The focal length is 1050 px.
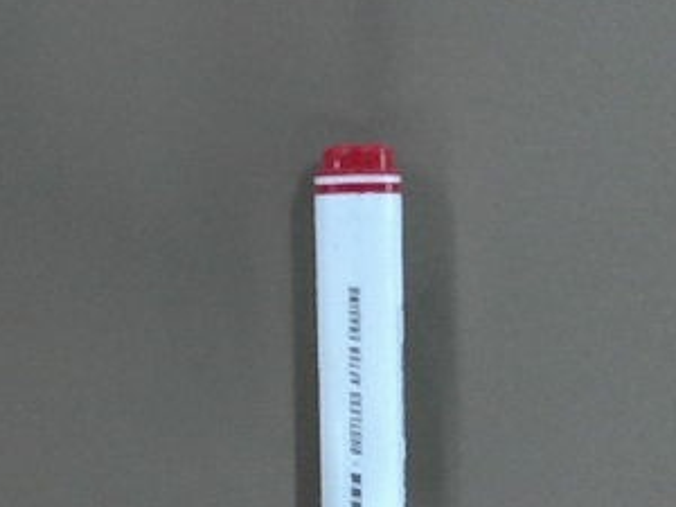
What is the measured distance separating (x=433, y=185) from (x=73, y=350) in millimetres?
74

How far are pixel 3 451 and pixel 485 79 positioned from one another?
0.375ft

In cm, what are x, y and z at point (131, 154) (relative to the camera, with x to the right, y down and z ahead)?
(-3.9, -1.9, 19.4)

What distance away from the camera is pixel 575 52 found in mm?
199

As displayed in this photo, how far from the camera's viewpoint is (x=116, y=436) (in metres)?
0.196

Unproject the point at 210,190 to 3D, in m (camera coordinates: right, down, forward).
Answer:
(-0.024, -0.012, 0.196)

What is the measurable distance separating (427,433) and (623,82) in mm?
76

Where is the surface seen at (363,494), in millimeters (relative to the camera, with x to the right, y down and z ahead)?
(4, 42, 184)

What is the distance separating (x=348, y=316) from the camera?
0.604 ft

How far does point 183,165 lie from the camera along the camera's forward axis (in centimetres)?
19.5

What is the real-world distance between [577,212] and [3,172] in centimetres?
10.8

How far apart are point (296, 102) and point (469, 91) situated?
0.033m

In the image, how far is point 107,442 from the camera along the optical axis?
19.5cm

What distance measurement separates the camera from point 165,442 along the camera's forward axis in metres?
0.196

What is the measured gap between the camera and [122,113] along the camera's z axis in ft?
0.636

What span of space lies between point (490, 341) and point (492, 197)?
2.7 cm

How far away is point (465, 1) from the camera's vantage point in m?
0.197

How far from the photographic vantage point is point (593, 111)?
0.655ft
